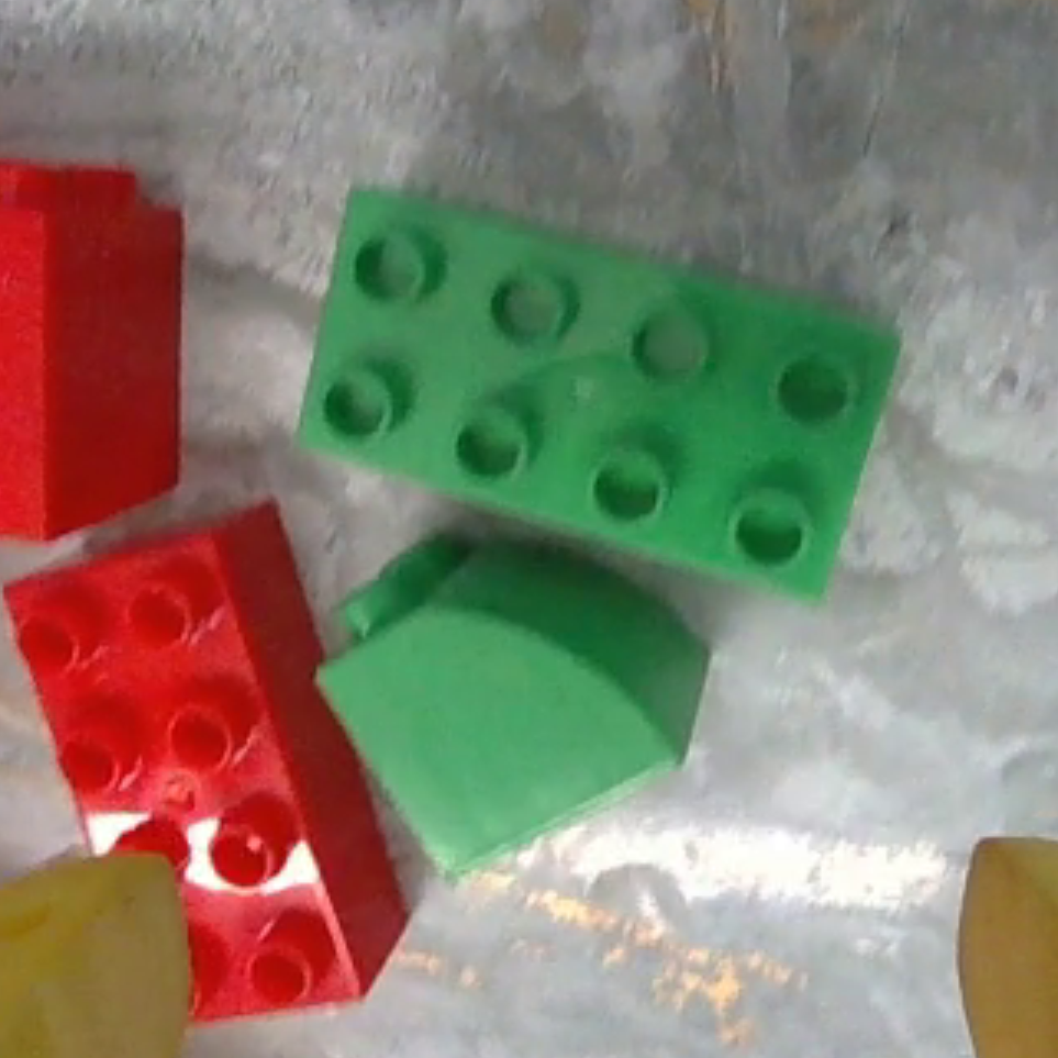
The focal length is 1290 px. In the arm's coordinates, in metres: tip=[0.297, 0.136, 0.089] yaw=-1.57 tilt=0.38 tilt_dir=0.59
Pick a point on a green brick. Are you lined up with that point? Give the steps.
Green brick: pixel (515, 683)
Where the gripper would land: (667, 693)
Offset right in the image ≈ -0.016 m
Offset up in the image ≈ 0.002 m
Image right, in the arm's axes = (cos(yaw), sin(yaw)) = (cos(-1.57), sin(-1.57)) = (0.001, -1.000)
Image up, in the arm's axes = (-sin(yaw), cos(yaw)) = (1.000, 0.001)
Move = offset right × image right + offset up × image up = -0.016 × (0.001, -1.000) + 0.002 × (1.000, 0.001) = (0.002, 0.016) m
New position = tip + move = (0.297, 0.136) + (0.002, 0.016) = (0.299, 0.152) m
Distance to move = √(0.002² + 0.016²) = 0.016 m
Lined up (within 0.02 m)? 0.016 < 0.02, so yes
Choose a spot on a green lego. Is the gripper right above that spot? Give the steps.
Green lego: pixel (677, 413)
Where the gripper would land: (667, 693)
Offset right in the image ≈ 0.000 m
Offset up in the image ≈ 0.030 m
Image right, in the arm's axes = (cos(yaw), sin(yaw)) = (cos(-1.57), sin(-1.57)) = (0.001, -1.000)
Image up, in the arm's axes = (-sin(yaw), cos(yaw)) = (1.000, 0.001)
Move = offset right × image right + offset up × image up = 0.000 × (0.001, -1.000) + 0.030 × (1.000, 0.001) = (0.030, 0.000) m
New position = tip + move = (0.297, 0.136) + (0.030, 0.000) = (0.327, 0.136) m
Distance to move = √(0.030² + 0.000²) = 0.030 m
Lined up (within 0.02 m)? 0.030 ≥ 0.02, so no
